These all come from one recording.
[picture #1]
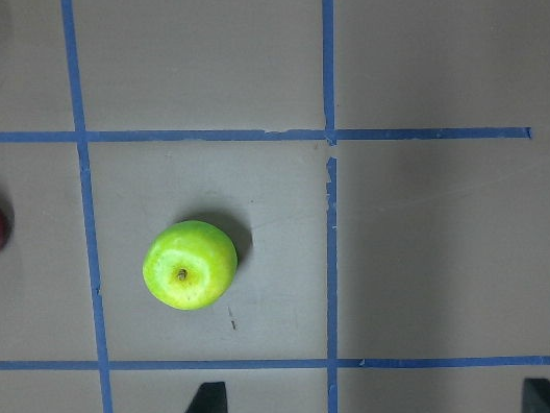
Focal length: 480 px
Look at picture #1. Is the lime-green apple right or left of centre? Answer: Left.
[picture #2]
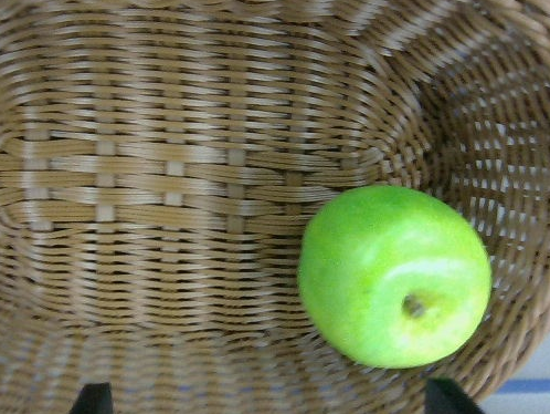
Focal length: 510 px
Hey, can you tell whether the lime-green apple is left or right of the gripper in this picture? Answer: Right.
